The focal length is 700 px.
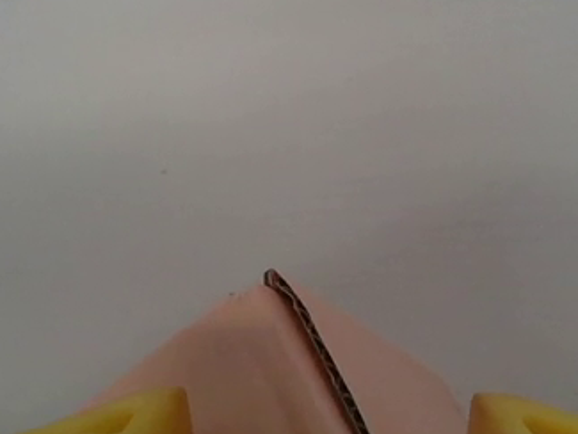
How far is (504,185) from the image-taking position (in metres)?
0.20

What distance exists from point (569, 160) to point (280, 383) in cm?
12.7

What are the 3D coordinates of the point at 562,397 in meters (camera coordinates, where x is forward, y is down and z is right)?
(0.171, 0.044, 0.068)

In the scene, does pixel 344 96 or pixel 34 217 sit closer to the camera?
pixel 344 96

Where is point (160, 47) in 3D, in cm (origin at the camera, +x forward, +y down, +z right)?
(27.7, -6.8, -5.1)

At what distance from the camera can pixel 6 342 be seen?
0.26 metres

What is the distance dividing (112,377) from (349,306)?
83 mm

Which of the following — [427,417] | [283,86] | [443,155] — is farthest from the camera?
[283,86]

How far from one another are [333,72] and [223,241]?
6.8cm

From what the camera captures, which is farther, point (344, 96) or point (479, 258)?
point (344, 96)

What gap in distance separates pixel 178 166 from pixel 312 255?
0.07 metres

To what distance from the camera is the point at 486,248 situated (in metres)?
0.19

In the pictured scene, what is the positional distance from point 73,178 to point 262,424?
0.640 feet

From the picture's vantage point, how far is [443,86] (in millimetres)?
216

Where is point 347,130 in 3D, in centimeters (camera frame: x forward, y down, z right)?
(22.5, -2.8, 1.9)

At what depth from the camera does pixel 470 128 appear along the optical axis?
206 mm

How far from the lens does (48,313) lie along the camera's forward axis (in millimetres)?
252

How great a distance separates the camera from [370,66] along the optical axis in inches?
9.06

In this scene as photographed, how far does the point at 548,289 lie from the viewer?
181 mm

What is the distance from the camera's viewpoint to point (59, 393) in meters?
0.24

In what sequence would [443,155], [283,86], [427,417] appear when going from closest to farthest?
[427,417] < [443,155] < [283,86]
